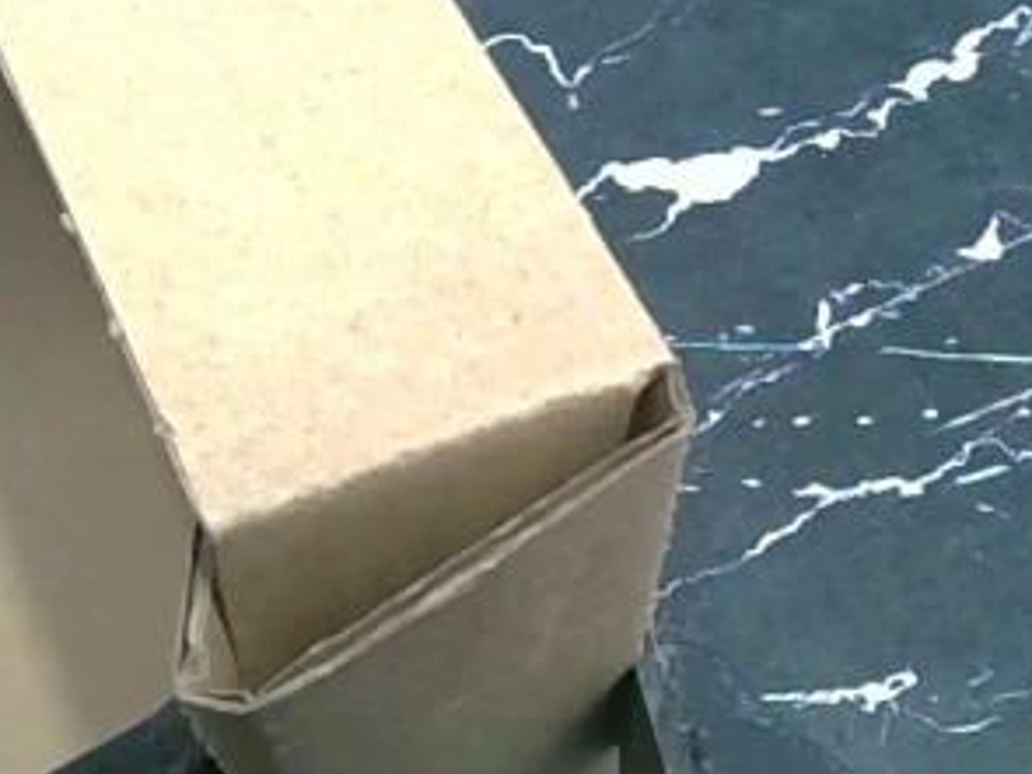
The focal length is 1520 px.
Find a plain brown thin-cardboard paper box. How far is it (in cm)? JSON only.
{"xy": [397, 351], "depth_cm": 8.9}
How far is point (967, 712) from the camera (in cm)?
22.4
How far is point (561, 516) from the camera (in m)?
0.10
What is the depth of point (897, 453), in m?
0.25
